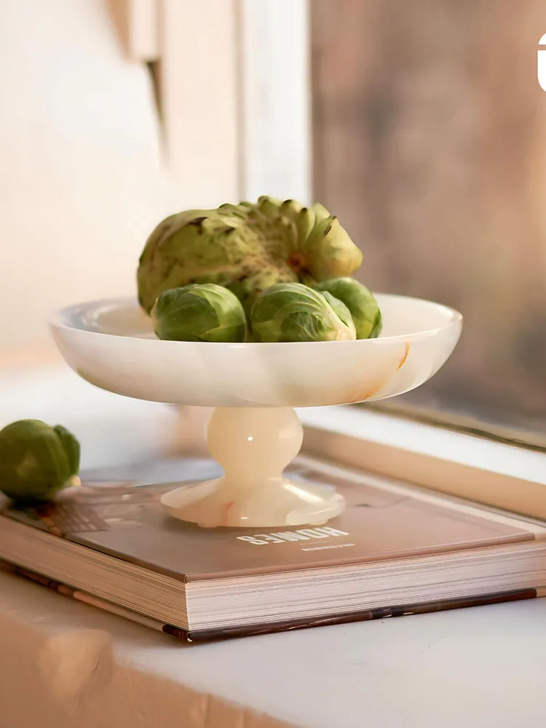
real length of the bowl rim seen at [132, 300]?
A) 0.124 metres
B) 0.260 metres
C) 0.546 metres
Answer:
B) 0.260 metres
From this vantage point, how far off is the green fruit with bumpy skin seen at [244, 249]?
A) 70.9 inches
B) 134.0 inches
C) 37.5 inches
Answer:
C) 37.5 inches
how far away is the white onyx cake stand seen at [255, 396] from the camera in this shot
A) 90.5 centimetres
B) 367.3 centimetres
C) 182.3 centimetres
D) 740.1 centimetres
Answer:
A) 90.5 centimetres
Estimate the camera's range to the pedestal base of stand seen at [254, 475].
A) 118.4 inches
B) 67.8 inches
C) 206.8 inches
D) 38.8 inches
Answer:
D) 38.8 inches
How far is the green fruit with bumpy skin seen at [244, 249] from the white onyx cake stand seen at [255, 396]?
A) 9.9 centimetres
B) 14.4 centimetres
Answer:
A) 9.9 centimetres
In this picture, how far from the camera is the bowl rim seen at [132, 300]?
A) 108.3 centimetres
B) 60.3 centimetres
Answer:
A) 108.3 centimetres
